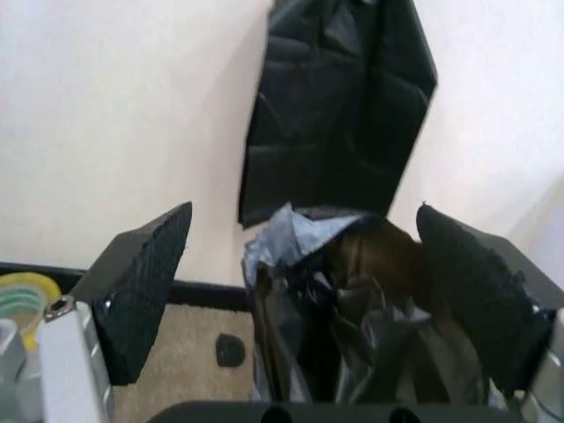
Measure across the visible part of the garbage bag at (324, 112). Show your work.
Actual span ~ 27.9 cm
Edge pixels: (254, 103), (420, 125)
Span in pixels = sqrt((420 - 254)**2 + (125 - 103)**2) = 167 px
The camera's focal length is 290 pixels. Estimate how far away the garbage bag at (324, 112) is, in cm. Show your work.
Depth = focal length * actual span / span in pixels = 290 * 27.9 / 167 = 48.4 cm
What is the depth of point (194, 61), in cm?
44.1
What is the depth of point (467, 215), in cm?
65.5
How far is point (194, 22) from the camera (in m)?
0.420
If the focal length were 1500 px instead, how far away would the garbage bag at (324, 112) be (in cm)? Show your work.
Depth = focal length * actual span / span in pixels = 1500 * 27.9 / 167 = 250.6 cm
